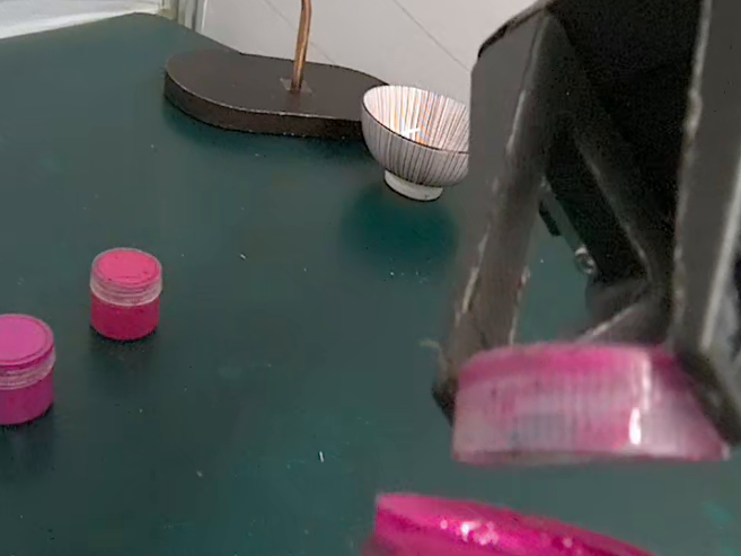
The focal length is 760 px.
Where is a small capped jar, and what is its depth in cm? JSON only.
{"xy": [8, 368], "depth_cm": 31.7}
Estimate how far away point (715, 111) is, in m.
0.10
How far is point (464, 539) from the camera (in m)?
0.07
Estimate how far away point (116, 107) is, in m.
0.59
